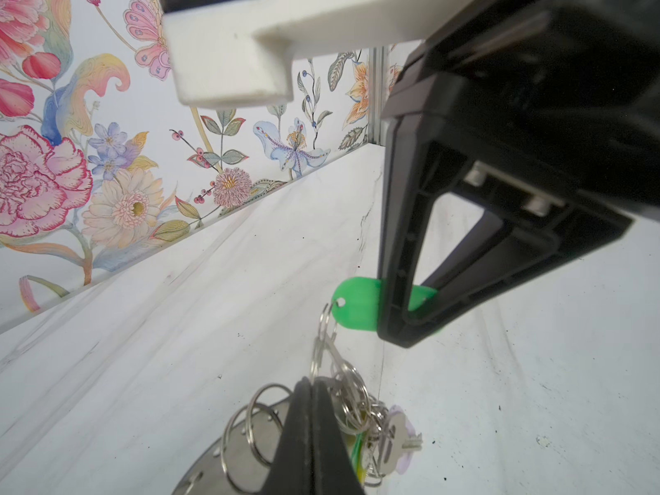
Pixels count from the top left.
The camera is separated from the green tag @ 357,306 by 11.7 cm.
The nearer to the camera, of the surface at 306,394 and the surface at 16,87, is the surface at 306,394.
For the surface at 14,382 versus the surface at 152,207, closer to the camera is the surface at 14,382.
